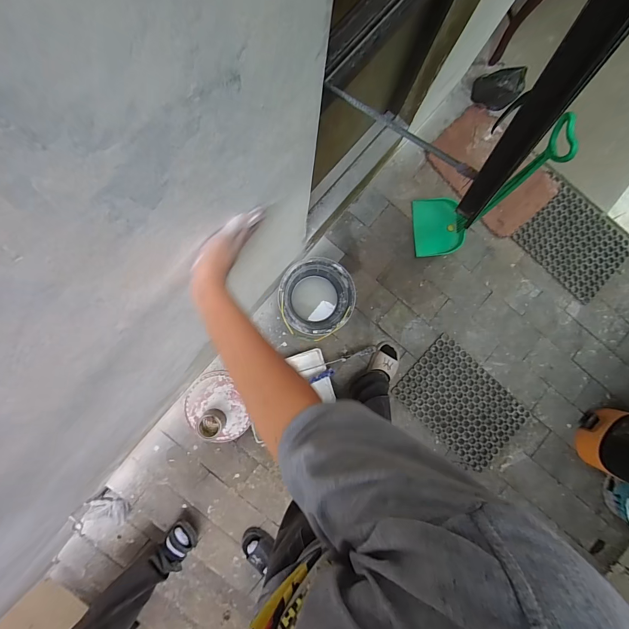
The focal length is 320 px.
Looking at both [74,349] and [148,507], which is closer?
[74,349]

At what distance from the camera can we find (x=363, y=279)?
4.560 feet

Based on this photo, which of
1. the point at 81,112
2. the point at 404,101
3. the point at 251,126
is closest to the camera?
the point at 81,112

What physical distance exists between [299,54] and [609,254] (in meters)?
1.75

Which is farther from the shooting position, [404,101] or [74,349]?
[404,101]

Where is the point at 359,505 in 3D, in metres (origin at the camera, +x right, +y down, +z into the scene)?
(0.036, 0.151, 0.255)

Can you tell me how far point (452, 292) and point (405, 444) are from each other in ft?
4.10

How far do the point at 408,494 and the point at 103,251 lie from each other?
327 millimetres

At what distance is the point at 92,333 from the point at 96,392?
18.9 cm

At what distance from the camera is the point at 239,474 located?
1.33m

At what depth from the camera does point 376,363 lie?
1327 mm

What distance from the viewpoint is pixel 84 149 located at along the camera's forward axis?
21.1 cm

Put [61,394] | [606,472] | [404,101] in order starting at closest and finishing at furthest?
[61,394], [404,101], [606,472]

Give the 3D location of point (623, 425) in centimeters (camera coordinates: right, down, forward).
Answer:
(118.8, 42.8, 123.7)

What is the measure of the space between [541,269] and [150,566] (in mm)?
1974

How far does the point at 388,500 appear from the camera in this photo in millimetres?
240

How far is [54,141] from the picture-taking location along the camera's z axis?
19.1 centimetres

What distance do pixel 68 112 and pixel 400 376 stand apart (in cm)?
133.9

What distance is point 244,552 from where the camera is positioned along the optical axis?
1.29 m

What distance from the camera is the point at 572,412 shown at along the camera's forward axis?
1.40 m

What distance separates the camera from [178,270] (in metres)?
0.46

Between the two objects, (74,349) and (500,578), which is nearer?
(500,578)

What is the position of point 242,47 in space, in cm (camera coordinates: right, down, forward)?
(-5.8, -21.4, 25.8)
